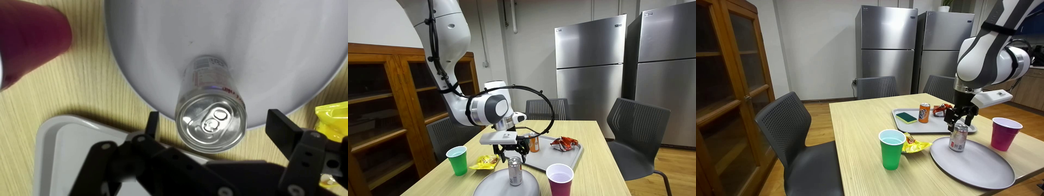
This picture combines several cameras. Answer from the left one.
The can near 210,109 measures 5.2 cm across.
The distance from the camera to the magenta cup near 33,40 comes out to 16.4 cm.
